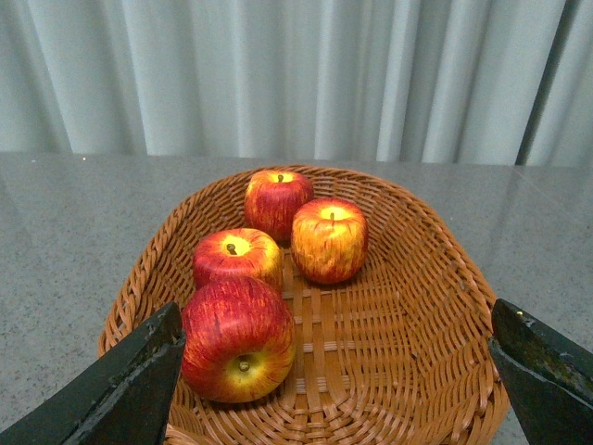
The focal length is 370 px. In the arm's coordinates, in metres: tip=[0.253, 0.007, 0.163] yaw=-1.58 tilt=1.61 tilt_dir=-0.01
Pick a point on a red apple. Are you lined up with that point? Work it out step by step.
Red apple: at (229, 252)
Going straight down, the gripper lands: below the picture
Offset right in the picture ≈ -0.055 m
Offset up in the picture ≈ 0.149 m
Picture right, in the arm's axes = (cos(yaw), sin(yaw)) = (cos(-1.58), sin(-1.58)) = (-0.009, -1.000)
Picture up, in the arm's axes = (-sin(yaw), cos(yaw)) = (1.000, -0.009)
Move = offset right × picture right + offset up × picture up = -0.055 × (-0.009, -1.000) + 0.149 × (1.000, -0.009) = (0.149, 0.054) m
Target = tip + move = (0.253, 0.007) + (0.149, 0.054) = (0.402, 0.061) m
Length of the move = √(0.149² + 0.054²) = 0.158 m
Lined up (within 0.02 m)? 0.158 ≥ 0.02, so no
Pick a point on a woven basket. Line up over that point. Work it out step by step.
Woven basket: at (394, 368)
Going straight down, the gripper lands: below the picture
Offset right in the picture ≈ 0.062 m
Offset up in the picture ≈ 0.101 m
Picture right, in the arm's axes = (cos(yaw), sin(yaw)) = (cos(-1.58), sin(-1.58)) = (-0.009, -1.000)
Picture up, in the arm's axes = (-sin(yaw), cos(yaw)) = (1.000, -0.009)
Move = offset right × picture right + offset up × picture up = 0.062 × (-0.009, -1.000) + 0.101 × (1.000, -0.009) = (0.100, -0.063) m
Target = tip + move = (0.253, 0.007) + (0.100, -0.063) = (0.353, -0.056) m
Length of the move = √(0.100² + (-0.063)²) = 0.118 m
Already lined up (within 0.02 m)? 0.118 ≥ 0.02, so no
